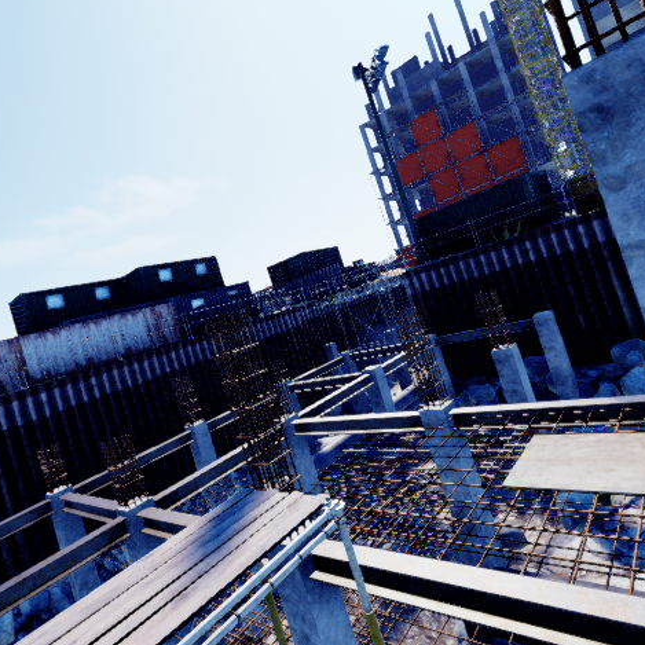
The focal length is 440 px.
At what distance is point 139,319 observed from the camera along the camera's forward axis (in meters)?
22.9

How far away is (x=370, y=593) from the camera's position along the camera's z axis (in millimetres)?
5585

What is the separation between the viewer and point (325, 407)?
14961 mm

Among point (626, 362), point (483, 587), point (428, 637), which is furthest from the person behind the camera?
point (626, 362)

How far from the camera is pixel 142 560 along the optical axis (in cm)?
420

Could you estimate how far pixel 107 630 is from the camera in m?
3.25

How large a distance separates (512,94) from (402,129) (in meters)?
14.4

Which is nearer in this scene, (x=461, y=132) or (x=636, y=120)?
(x=636, y=120)

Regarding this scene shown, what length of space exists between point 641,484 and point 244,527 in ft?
15.0

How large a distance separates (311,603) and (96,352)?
1855 cm

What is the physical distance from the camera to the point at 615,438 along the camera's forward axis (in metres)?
6.80

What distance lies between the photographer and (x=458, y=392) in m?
22.6

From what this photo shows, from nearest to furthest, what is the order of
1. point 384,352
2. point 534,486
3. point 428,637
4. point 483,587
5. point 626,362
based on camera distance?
point 483,587, point 534,486, point 428,637, point 626,362, point 384,352

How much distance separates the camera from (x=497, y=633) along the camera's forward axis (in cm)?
788

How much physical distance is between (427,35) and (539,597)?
7263 centimetres

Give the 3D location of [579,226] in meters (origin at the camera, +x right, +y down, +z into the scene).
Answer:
(10.27, -3.98, 18.42)

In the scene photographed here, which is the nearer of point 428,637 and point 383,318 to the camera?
point 428,637

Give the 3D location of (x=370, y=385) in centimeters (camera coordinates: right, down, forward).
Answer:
(176, 233, 1723)

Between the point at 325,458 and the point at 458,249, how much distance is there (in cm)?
1285

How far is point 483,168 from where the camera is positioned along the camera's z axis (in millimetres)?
55663

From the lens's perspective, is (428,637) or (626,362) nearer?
(428,637)

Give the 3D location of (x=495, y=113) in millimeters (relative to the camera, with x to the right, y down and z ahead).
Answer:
(21483, -26403, 55334)

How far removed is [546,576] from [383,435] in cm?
910
